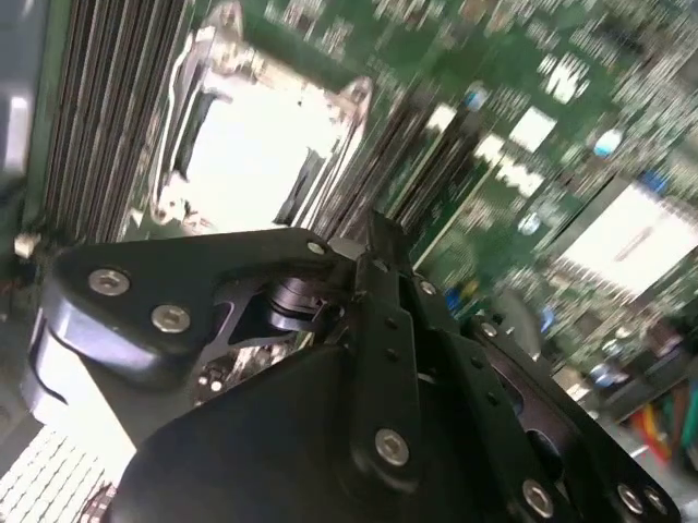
### what depth is pixel (553, 436) at
Approximately 9.9 centimeters.

### What distance is pixel (548, 112) from the camera at?
Approximately 16.6 centimeters.

### Compute the norm of the vector from pixel (467, 305) to pixel (550, 508).
Approximately 13.4 centimeters.

### Does the gap between the lens and pixel (255, 206) exceed 10 centimeters?
Yes.

### distance from camera to pixel (550, 508)?
Approximately 6.5 centimeters.

### Please tell me the depth of pixel (414, 189) as seen from the camera.
Approximately 18.5 centimeters.

### I'm wondering how far pixel (553, 436) is from pixel (604, 420).
Approximately 17.5 centimeters.

### What's the camera's distance to pixel (467, 305)?
Approximately 19.7 centimeters.

